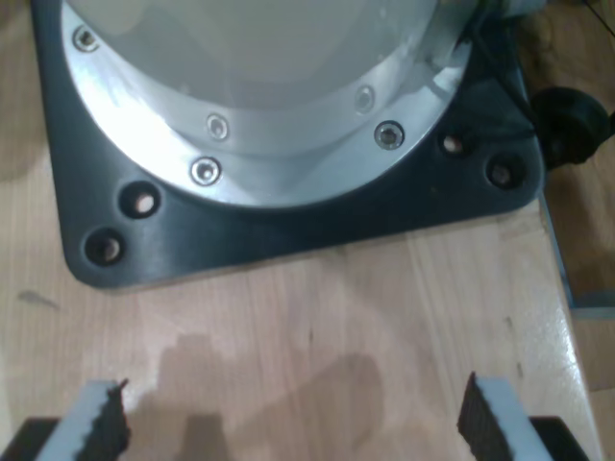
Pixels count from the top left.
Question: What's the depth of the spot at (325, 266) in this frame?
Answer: 17.8 centimetres

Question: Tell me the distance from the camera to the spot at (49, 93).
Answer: 18.0 centimetres

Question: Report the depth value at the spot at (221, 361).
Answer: 17.5 centimetres

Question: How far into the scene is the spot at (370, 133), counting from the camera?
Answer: 16.6 centimetres

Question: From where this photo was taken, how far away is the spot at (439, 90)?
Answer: 16.7 centimetres

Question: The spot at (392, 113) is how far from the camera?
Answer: 16.6 centimetres

